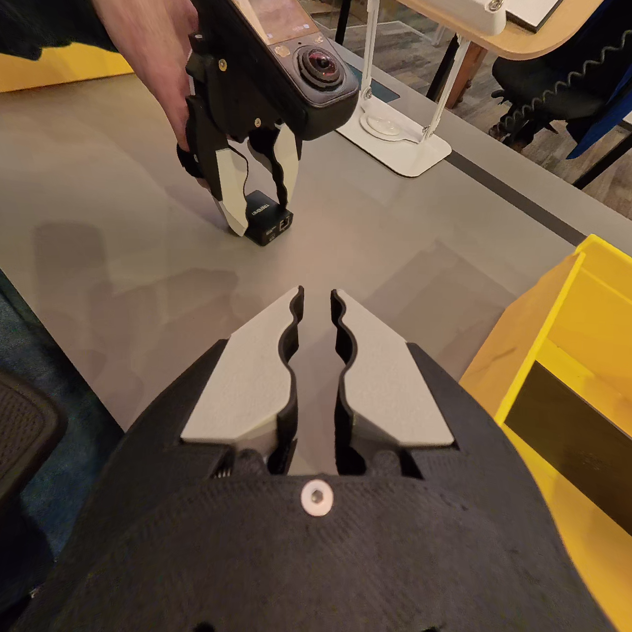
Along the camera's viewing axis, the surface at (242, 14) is 128 millimeters out.
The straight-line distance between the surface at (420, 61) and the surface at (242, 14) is 3771 millimeters.
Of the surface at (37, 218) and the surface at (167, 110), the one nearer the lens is the surface at (167, 110).
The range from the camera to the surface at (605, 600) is 189 millimeters.
